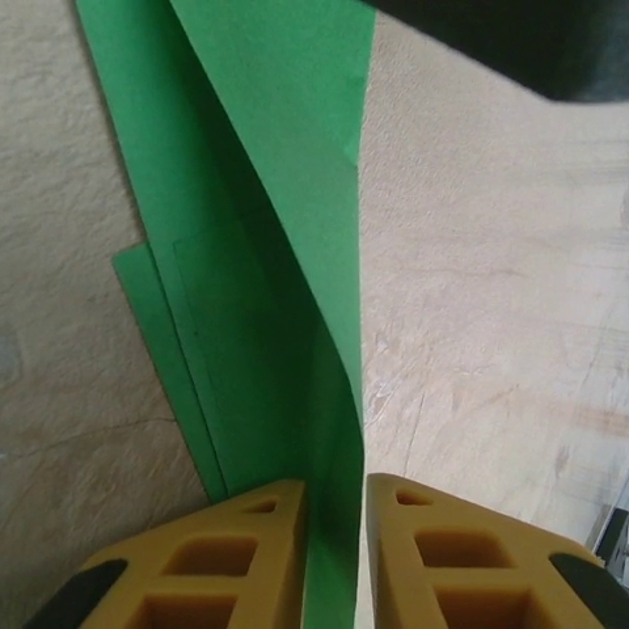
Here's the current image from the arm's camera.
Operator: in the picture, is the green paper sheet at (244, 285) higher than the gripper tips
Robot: Yes
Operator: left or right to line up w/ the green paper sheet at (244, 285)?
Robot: Left
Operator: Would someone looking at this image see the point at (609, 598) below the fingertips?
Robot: Yes
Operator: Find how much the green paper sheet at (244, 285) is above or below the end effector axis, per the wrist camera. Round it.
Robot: Up 4 cm
